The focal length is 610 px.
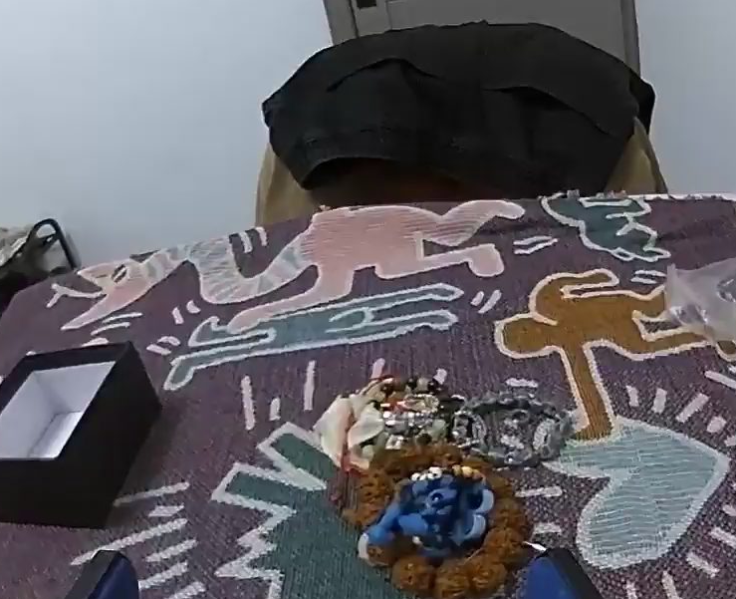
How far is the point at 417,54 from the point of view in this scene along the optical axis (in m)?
0.751

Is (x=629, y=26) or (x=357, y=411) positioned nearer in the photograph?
(x=357, y=411)

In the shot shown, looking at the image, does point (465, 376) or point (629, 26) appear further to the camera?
point (629, 26)

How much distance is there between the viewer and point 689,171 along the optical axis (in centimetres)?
145.3

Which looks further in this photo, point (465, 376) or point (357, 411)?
point (465, 376)

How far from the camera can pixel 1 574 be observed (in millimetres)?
298

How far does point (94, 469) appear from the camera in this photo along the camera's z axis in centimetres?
32.7

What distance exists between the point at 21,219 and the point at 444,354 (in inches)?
76.40

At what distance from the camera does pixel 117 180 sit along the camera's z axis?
1.835m

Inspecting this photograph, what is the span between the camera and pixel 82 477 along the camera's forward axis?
314mm

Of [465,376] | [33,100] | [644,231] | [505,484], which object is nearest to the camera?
[505,484]

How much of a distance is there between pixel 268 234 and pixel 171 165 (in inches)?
54.02

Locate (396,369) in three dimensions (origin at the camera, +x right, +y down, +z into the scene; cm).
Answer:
(2.0, 4.7, 41.4)

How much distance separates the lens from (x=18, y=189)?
1821mm

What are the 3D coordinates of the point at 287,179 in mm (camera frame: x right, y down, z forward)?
(-99, -151, 758)

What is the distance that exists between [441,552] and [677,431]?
16.3 centimetres

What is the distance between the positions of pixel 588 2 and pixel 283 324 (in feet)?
5.164

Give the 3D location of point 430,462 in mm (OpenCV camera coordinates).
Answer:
(33, 83, 305)

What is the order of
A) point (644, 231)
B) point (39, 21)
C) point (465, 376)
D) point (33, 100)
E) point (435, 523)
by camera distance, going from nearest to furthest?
point (435, 523) → point (465, 376) → point (644, 231) → point (39, 21) → point (33, 100)

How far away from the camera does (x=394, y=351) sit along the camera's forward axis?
1.410 ft

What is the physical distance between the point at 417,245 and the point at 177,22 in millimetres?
1412

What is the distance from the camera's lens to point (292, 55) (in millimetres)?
1662

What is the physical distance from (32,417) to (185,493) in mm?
160
